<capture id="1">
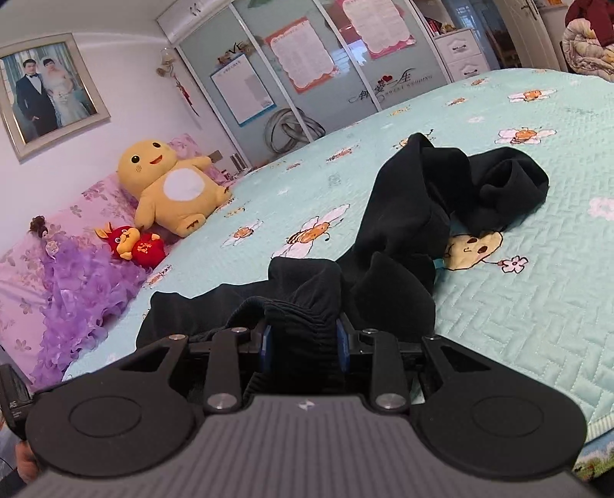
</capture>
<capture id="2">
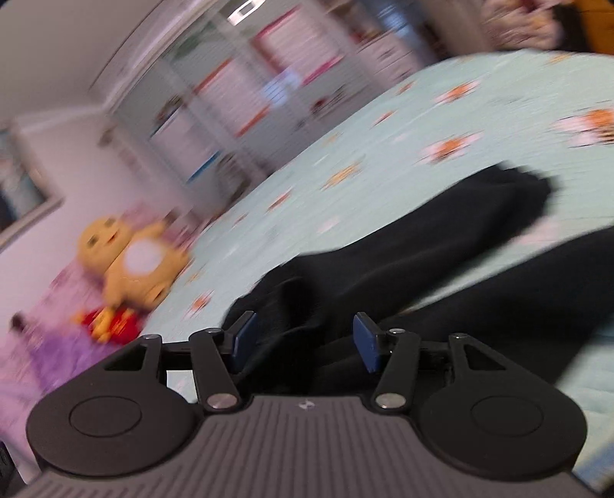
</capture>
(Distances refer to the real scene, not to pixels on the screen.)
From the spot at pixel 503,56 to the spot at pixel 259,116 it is 1.9 m.
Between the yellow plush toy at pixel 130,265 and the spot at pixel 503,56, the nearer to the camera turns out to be the spot at pixel 503,56.
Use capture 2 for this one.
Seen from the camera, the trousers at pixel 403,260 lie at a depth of 0.3 m.
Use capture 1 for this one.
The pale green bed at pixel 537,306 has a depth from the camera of 0.2 m.
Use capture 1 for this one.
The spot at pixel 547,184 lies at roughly 0.3 m from the camera.
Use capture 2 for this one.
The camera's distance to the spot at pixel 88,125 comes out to 1.7 m.
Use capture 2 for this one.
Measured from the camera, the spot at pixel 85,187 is 1.5 m away.
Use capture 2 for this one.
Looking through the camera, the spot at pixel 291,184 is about 1.1 m away.
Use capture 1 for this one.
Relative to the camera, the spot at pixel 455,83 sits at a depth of 1.2 m.
